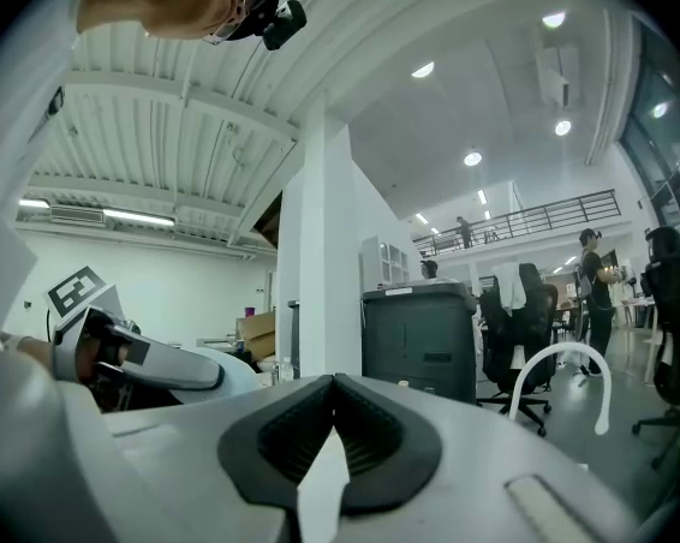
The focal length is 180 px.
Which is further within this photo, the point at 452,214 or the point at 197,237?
the point at 452,214

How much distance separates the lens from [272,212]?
2608 millimetres

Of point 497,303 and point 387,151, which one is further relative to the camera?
point 387,151

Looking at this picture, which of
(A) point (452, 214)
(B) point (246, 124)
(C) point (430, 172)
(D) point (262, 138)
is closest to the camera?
(B) point (246, 124)

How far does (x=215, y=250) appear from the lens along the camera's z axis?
3422 mm

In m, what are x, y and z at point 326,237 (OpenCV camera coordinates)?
(-0.064, -0.161, 0.845)

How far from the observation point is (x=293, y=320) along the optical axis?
4.675 feet

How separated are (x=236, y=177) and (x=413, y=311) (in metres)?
2.498

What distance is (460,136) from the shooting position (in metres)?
3.681

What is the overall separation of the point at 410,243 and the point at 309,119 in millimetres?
2951

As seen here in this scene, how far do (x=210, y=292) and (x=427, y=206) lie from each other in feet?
21.997

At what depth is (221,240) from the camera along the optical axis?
367.0 centimetres

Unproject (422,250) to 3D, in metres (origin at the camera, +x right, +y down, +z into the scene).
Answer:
(2.780, -0.731, 5.882)

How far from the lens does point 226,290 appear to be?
3613 millimetres

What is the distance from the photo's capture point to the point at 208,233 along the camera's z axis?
3.364m

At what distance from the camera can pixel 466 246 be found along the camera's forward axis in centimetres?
497.0

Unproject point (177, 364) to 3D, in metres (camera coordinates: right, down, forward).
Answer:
(-0.126, 0.070, 0.100)

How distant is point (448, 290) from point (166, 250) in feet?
15.212

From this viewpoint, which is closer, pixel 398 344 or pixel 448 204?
pixel 398 344

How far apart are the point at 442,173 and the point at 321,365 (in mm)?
6423

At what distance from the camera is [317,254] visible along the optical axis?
0.852 m

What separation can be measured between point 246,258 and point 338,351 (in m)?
3.987

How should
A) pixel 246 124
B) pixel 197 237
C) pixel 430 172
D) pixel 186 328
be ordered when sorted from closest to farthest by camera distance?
pixel 246 124 < pixel 186 328 < pixel 197 237 < pixel 430 172
